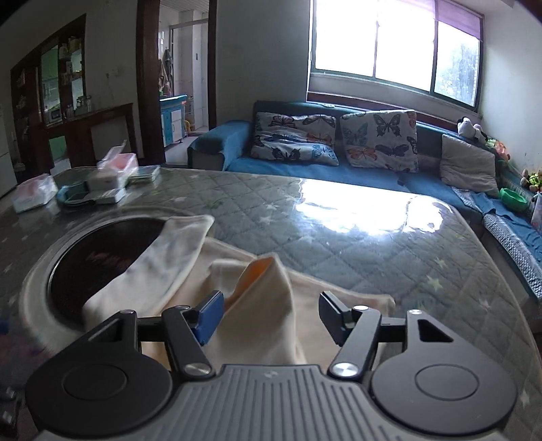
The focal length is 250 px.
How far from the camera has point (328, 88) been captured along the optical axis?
2.229 m

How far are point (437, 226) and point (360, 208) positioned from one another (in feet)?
0.531

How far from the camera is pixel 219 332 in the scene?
19.0 cm

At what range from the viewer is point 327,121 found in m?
1.716

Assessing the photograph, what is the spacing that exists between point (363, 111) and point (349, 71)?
923 mm

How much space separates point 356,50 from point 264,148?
1753 mm

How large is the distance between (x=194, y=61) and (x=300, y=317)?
4.656 meters

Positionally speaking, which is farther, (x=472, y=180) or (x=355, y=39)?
(x=355, y=39)

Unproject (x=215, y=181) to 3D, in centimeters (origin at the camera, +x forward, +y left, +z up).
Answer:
(53.0, 12.0, 12.0)

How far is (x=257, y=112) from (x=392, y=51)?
175.8 cm

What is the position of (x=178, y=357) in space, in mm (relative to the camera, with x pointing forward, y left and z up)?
(61, 26, -33)

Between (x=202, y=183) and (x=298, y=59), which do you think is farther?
(x=298, y=59)

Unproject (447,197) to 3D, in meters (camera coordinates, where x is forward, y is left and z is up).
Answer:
(1.335, -1.147, 0.253)

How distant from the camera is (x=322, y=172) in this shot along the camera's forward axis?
1495mm

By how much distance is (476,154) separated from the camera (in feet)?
4.888

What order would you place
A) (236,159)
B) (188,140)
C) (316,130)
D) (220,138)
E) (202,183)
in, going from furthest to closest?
(188,140) > (316,130) > (236,159) > (220,138) > (202,183)

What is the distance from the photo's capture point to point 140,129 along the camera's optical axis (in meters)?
2.201

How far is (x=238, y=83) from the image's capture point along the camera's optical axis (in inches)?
72.49

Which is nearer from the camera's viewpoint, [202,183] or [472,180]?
[202,183]

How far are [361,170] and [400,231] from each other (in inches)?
52.01

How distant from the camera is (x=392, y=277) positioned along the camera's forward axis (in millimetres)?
299

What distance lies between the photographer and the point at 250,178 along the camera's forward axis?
0.545m

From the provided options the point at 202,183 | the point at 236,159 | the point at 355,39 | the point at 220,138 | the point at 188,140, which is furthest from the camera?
the point at 188,140
